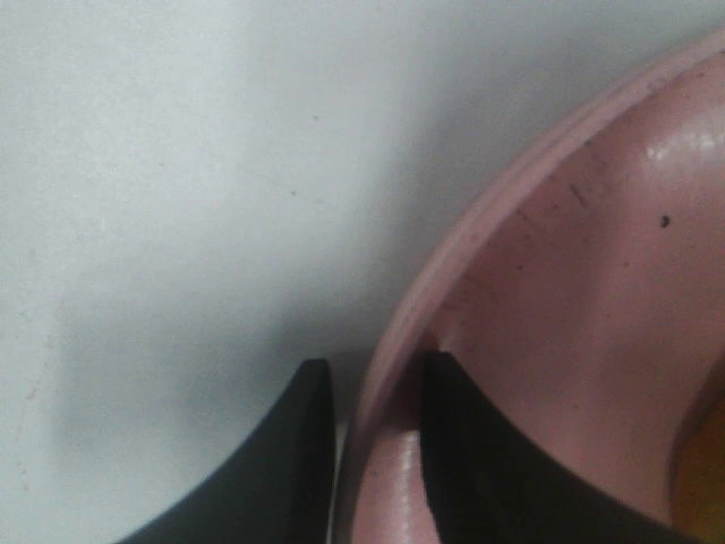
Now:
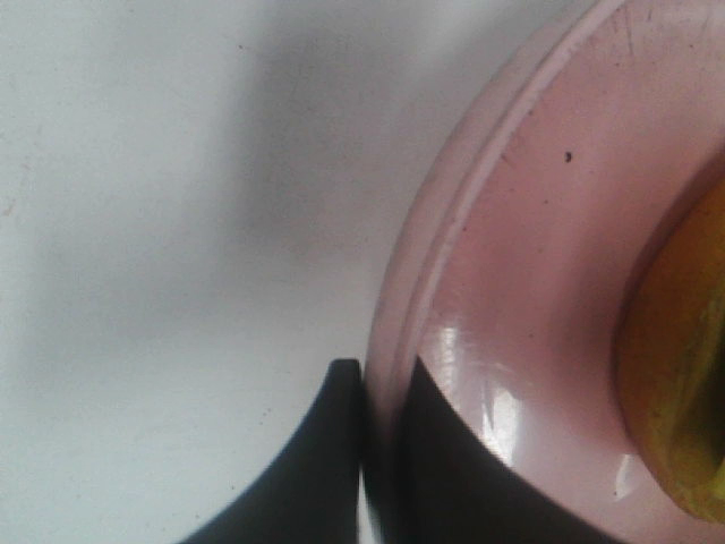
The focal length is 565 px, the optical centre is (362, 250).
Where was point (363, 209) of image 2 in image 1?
hidden
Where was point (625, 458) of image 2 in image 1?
out of view
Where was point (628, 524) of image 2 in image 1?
out of view
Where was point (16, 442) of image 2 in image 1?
out of view
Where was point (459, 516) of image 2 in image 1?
on the gripper
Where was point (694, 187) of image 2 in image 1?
out of view
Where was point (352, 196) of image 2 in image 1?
hidden
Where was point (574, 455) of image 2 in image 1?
out of view
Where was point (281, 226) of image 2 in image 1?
hidden
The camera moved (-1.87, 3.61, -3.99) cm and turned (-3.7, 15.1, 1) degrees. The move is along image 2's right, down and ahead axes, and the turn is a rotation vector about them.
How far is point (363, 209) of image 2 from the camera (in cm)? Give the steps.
Same point in image 1: hidden, so can't triangulate
Estimated depth ≈ 16.9 cm
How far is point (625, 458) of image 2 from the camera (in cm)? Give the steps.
Same point in image 1: out of view, so can't triangulate
Estimated depth ≈ 15.4 cm
